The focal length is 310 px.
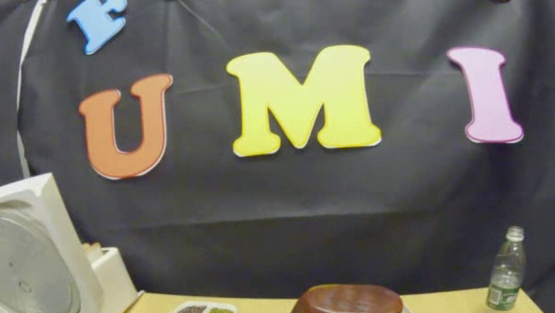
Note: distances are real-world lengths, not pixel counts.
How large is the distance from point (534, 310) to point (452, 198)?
1.229ft

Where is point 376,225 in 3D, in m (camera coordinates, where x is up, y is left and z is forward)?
(-0.182, -0.241, 0.685)

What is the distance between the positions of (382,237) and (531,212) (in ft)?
1.515

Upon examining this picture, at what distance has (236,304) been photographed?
0.623 metres

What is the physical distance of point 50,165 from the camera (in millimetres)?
812

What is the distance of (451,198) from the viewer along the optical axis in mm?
660

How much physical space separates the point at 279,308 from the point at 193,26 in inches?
34.85

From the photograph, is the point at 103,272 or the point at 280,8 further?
the point at 280,8

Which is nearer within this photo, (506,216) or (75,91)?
(506,216)

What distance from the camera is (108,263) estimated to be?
1.992ft

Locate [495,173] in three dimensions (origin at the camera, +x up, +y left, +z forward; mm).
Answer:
(-10, -558, 640)

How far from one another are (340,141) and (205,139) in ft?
1.113

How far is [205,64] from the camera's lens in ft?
2.577

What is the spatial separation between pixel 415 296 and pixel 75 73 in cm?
121.9

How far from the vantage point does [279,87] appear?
0.761 metres

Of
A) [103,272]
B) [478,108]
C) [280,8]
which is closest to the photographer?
[103,272]

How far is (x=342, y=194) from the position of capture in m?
0.710

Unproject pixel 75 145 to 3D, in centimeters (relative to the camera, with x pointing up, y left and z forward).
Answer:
(8.7, 62.4, 79.9)

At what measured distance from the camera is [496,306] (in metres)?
0.368

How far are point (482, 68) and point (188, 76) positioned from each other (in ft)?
2.556

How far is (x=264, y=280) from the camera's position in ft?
2.378

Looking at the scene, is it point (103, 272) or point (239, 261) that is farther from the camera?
point (239, 261)

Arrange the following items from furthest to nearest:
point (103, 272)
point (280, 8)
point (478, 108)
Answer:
1. point (280, 8)
2. point (478, 108)
3. point (103, 272)
